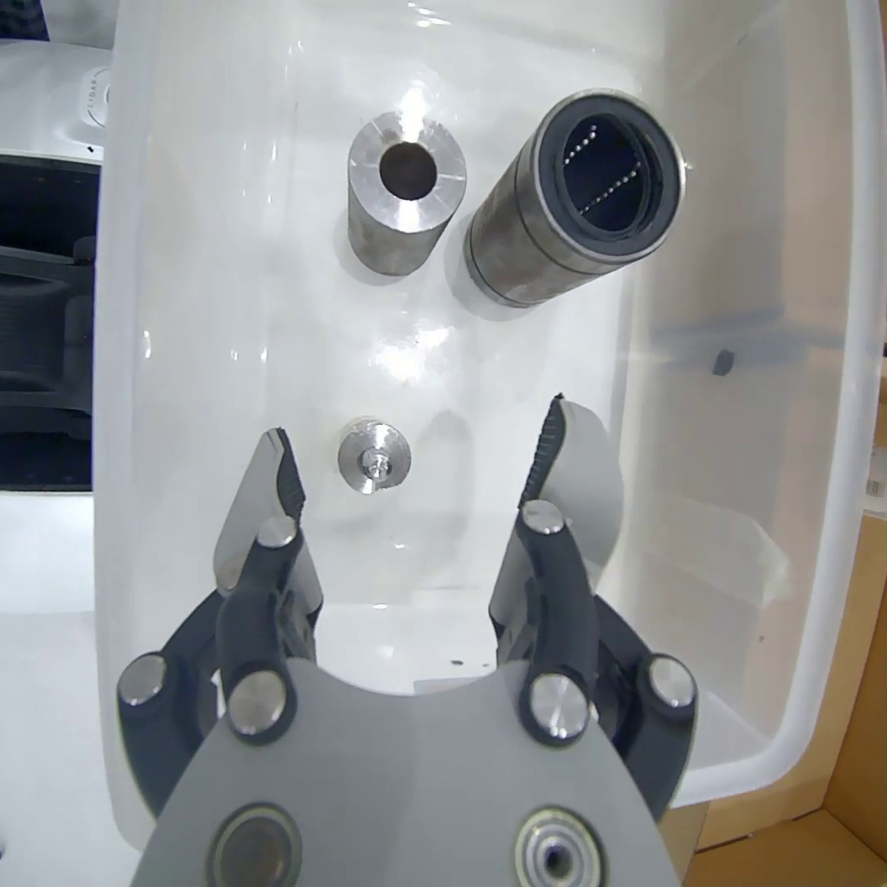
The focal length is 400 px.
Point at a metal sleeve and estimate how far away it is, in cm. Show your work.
Location: (398, 202)
Opposite edges: (348, 193), (464, 193)
Size in the image = 464 - 348 = 116 px
Actual size ≈ 3.7 cm
Distance from the camera = focal length * actual size / size in the image = 400 * 3.7 / 116 = 12.8 cm
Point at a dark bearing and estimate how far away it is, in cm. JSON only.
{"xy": [574, 209], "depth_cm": 11.2}
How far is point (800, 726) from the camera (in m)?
0.113
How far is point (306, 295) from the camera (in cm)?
17.2
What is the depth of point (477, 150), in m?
0.177
